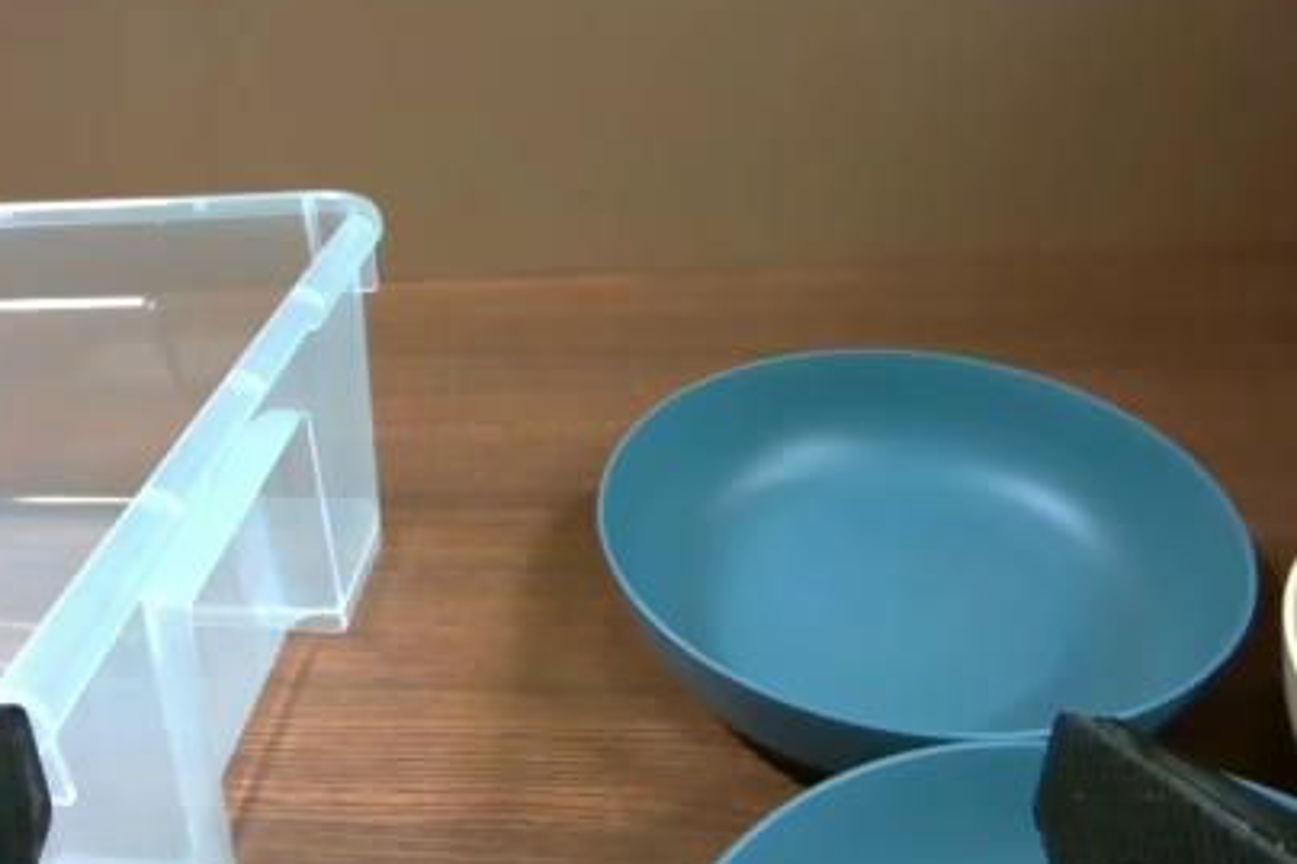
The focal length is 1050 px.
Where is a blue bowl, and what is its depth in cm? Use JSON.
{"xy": [932, 557], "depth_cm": 38.2}
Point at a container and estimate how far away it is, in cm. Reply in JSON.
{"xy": [69, 377], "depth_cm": 41.6}
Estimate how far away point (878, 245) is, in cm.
60.8
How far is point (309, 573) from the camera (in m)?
0.355
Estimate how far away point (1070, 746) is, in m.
0.092
